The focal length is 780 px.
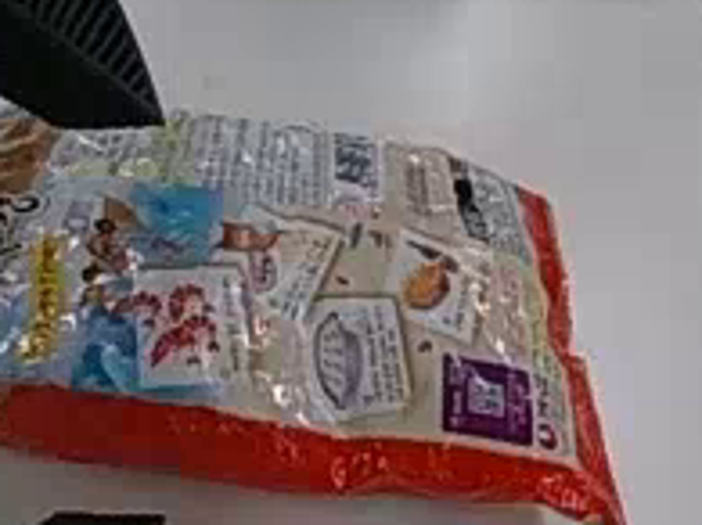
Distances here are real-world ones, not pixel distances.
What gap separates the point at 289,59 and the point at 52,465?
25.7cm

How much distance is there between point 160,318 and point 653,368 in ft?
0.708

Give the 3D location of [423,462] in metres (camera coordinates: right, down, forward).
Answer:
(0.021, 0.058, 0.221)

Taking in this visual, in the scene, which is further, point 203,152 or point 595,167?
point 595,167

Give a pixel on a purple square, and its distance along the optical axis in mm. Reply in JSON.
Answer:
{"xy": [487, 400], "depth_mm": 233}

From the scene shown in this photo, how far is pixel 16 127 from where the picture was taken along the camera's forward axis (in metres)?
0.282

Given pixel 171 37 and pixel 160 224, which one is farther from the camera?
pixel 171 37

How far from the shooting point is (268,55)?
1.371ft

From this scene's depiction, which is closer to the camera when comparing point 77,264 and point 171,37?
point 77,264

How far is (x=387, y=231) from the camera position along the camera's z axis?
268mm

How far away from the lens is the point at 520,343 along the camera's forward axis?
25.3 cm

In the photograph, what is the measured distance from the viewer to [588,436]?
245 millimetres

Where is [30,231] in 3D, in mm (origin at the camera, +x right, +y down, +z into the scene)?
(-91, -8, 236)

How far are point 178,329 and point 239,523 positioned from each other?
0.203 ft

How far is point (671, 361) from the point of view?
33.5 cm

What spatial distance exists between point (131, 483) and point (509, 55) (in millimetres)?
374

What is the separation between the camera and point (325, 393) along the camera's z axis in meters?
0.227

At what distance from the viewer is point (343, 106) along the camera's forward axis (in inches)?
15.85
